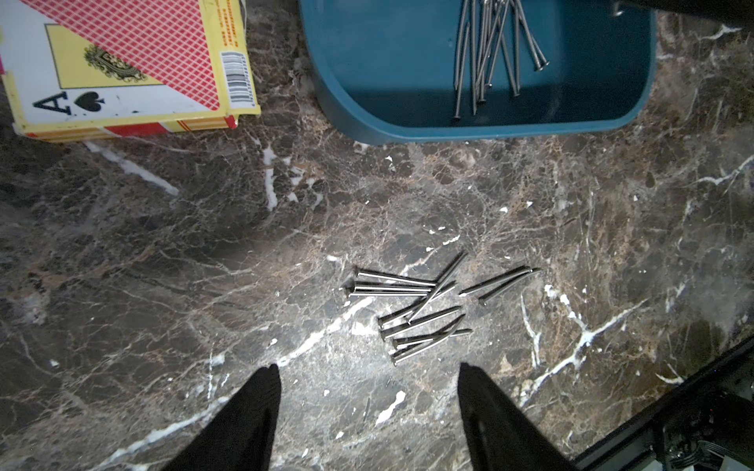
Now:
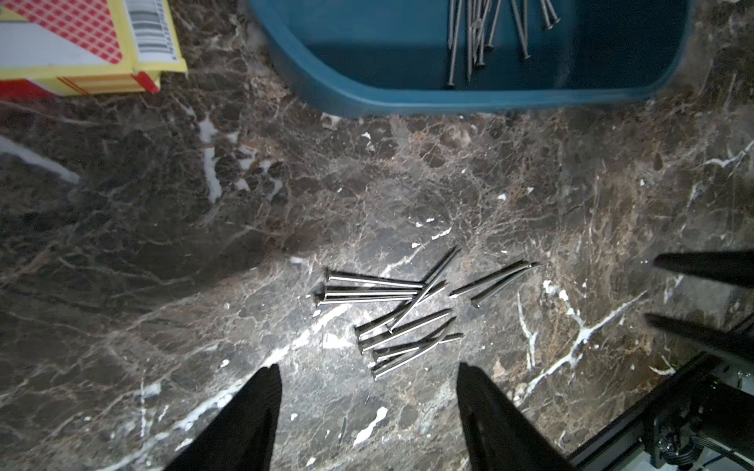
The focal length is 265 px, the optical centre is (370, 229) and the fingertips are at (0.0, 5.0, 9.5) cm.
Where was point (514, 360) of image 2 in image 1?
[519, 357]
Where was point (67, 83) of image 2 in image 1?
[181, 124]
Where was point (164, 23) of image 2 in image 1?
[248, 81]
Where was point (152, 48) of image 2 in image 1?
[240, 99]
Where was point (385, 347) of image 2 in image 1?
[403, 337]
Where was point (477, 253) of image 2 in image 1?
[483, 258]
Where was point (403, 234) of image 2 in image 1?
[419, 239]
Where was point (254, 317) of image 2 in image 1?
[298, 304]
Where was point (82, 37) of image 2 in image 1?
[195, 93]
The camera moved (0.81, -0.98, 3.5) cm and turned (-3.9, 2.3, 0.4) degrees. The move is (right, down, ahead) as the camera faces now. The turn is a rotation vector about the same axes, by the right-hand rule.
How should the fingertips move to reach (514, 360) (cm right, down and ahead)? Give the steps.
In image 1: (519, 357)
Lens distortion: small
Corrected for the turn = (519, 357) rotated by (3.9, -2.3, -0.4) degrees = (502, 332)
Parallax in y = 332 − 360 = -28 px
Pixels from centre = 332 − 229 = 103 px
Depth = (focal length × move down − pixels from centre × move ahead) ÷ parallax = (265 × (-0.98) − 103 × 3.5) ÷ (-28) = (-259.7 − 360.5) ÷ (-28) = -620.2 ÷ (-28) = 22.2 cm
Right of the camera ≈ 12.1 cm
Down from the camera ≈ 10.3 cm
Offset = (right, down, depth) − fingertips = (12.1, 10.3, 22.2) − (0.0, 5.0, 9.5) = (12.1, 5.3, 12.7) cm
Would the fingertips close on that exact spot? no
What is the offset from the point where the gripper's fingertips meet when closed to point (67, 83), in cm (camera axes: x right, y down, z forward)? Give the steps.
In image 1: (181, 124)
Lens distortion: small
Corrected for the turn = (181, 124) rotated by (3.9, -2.3, -0.4) degrees = (157, 100)
Parallax in x = 157 − 67 = 90 px
Pixels from centre = 157 − 370 = -213 px
Depth = (focal length × move right − pixels from centre × move ahead) ÷ parallax = (265 × 0.81 − (-213) × 3.5) ÷ 90 = (214.65 − (-745.5)) ÷ 90 = 960.15 ÷ 90 = 10.7 cm
Right of the camera ≈ -12.3 cm
Down from the camera ≈ -5.5 cm
Offset = (right, down, depth) − fingertips = (-12.3, -5.5, 10.7) − (0.0, 5.0, 9.5) = (-12.3, -10.5, 1.2) cm
Would the fingertips close on that exact spot? no
